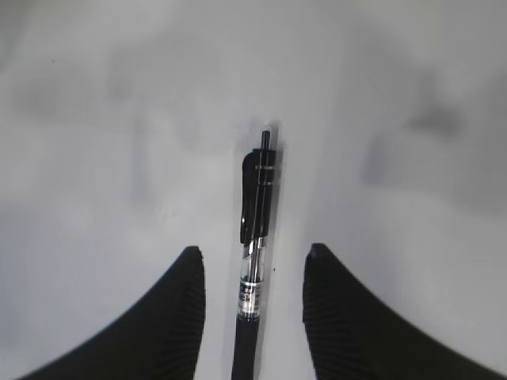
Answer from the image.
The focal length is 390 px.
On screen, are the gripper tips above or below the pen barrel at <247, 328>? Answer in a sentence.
In the image, the gripper tips are above the pen barrel at <247, 328>.
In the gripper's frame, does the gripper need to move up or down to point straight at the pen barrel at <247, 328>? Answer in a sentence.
To aim directly at the pen barrel at <247, 328>, the end effector must shift, in its own frame, down.
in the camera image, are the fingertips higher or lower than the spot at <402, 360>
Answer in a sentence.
In the camera image, the fingertips appear higher than the spot at <402, 360>.
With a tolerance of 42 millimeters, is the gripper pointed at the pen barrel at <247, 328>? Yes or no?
no
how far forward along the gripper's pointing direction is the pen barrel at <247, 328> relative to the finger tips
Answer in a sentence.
Ignoring sideways offset, the pen barrel at <247, 328> is ahead of the fingertips along the approach axis by 48 millimeters.
